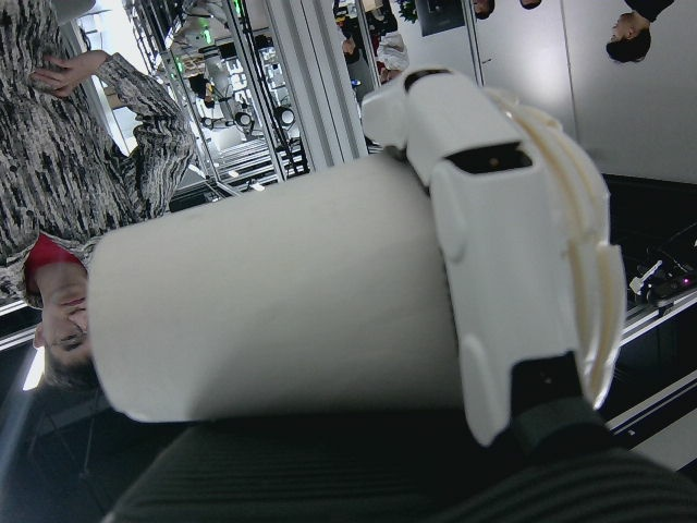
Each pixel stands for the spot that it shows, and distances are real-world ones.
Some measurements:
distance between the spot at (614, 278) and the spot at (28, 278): 52.3 inches
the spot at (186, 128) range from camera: 50.8 inches
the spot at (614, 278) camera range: 4.4 inches
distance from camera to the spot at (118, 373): 5.2 inches
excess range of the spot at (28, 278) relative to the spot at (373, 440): 41.3 inches
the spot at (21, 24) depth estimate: 39.8 inches
